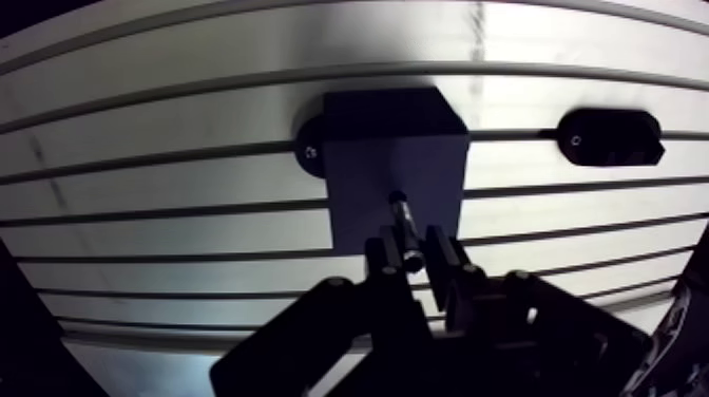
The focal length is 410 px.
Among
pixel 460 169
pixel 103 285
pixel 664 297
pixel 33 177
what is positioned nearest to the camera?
pixel 460 169

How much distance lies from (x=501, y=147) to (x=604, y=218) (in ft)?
0.471

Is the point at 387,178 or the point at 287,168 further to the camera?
the point at 287,168

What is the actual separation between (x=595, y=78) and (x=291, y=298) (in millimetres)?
318

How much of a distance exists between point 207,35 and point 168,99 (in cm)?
5.4

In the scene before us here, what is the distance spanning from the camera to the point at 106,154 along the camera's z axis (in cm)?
27.4

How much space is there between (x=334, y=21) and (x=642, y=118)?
0.806 ft

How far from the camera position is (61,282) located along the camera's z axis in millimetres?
361

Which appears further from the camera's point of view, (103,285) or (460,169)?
(103,285)

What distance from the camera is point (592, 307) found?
109 mm

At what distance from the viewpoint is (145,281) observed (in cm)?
35.5

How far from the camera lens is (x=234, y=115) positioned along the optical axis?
261 millimetres

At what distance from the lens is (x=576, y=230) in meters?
0.330

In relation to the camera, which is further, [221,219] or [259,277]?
[259,277]

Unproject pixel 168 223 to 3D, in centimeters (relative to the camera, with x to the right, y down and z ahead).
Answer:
(-14.1, 1.7, 31.4)

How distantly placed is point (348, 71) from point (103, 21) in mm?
169

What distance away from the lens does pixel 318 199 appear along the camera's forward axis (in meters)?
0.302

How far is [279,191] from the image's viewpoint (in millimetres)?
297

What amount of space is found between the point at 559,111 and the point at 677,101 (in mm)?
129

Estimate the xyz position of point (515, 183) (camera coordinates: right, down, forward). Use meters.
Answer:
(0.137, -0.015, 0.295)

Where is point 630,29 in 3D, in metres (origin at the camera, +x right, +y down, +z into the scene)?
(0.210, -0.125, 0.217)

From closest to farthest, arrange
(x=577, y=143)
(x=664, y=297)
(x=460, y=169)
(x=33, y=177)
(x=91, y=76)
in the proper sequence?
1. (x=460, y=169)
2. (x=91, y=76)
3. (x=577, y=143)
4. (x=33, y=177)
5. (x=664, y=297)

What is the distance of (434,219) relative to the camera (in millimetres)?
222
